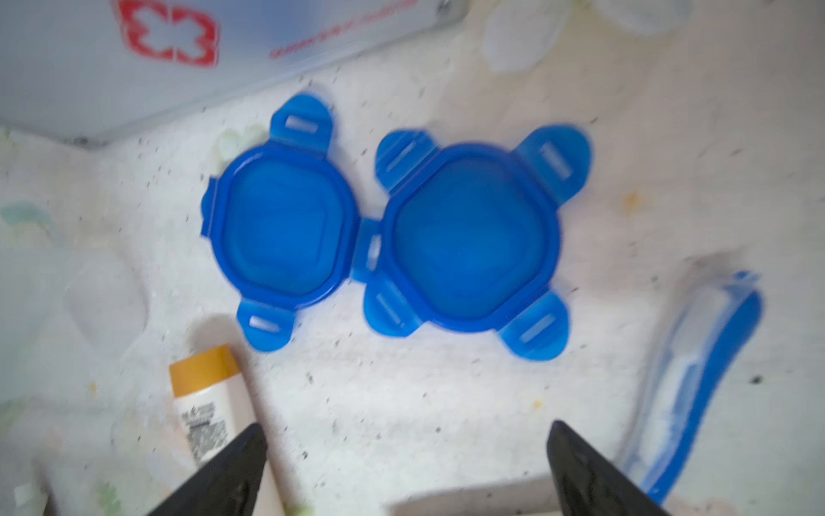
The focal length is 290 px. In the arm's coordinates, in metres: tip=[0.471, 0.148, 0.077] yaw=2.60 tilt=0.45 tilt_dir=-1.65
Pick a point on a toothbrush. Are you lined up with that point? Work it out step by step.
Toothbrush: at (697, 379)
Going straight down, the gripper lands at: (431, 359)
Offset right in the image ≈ 0.117 m
Offset up in the image ≈ 0.005 m, after correcting for the viewing angle (in raw pixels, the point is below the landing spot)
Image right, in the arm's axes = (cos(yaw), sin(yaw)) = (cos(2.60), sin(2.60)) = (-0.857, 0.516)
Image up, in the arm's axes = (-sin(yaw), cos(yaw)) = (-0.516, -0.857)
Move = offset right · image right + offset up · image up = 0.117 · (-0.857, 0.516) + 0.005 · (-0.516, -0.857) = (-0.103, 0.056) m
Goal = tip + move = (0.471, 0.148) + (-0.103, 0.056) = (0.368, 0.204) m
Length of the move = √((-0.103)² + 0.056²) = 0.117 m
Lined up (within 0.02 m)? 0.117 ≥ 0.02, so no
